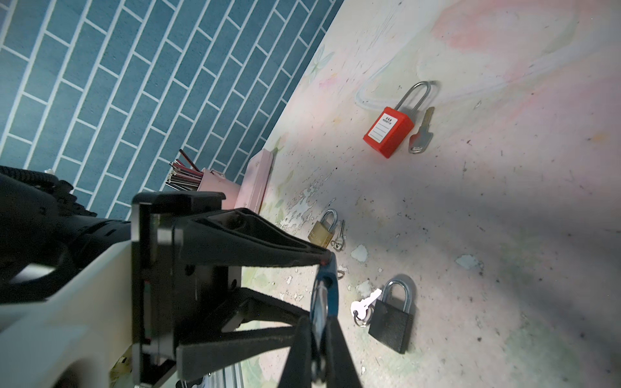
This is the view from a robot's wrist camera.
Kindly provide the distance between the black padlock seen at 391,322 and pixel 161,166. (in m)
0.672 m

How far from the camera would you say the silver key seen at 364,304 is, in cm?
21.5 cm

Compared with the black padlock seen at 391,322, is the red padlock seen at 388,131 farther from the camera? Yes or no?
Yes

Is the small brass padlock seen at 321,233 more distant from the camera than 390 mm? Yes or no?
No

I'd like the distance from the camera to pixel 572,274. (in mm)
125 mm

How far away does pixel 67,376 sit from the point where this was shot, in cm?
6.1 cm

